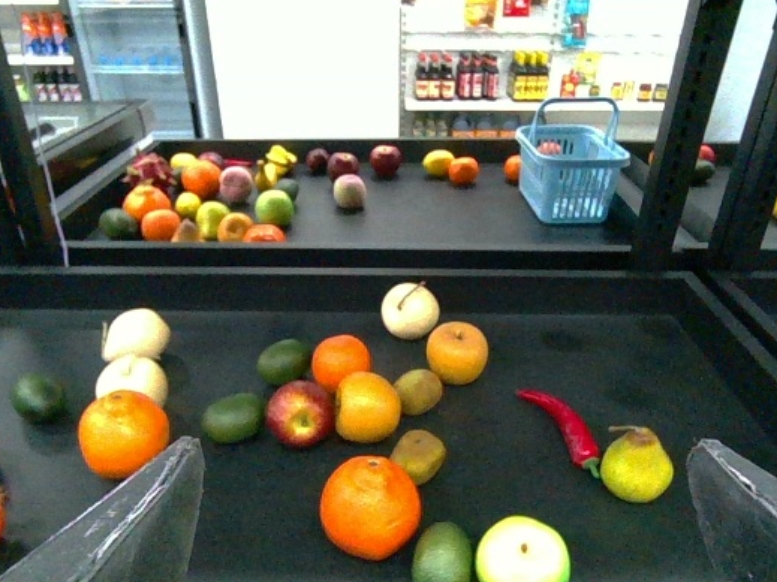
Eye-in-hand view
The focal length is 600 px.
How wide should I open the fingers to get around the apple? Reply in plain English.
Around 8.0 centimeters, I'd say.
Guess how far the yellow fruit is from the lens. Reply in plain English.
The camera is 71.6 centimeters from the yellow fruit.
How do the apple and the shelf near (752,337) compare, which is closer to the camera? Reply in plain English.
It's the apple.
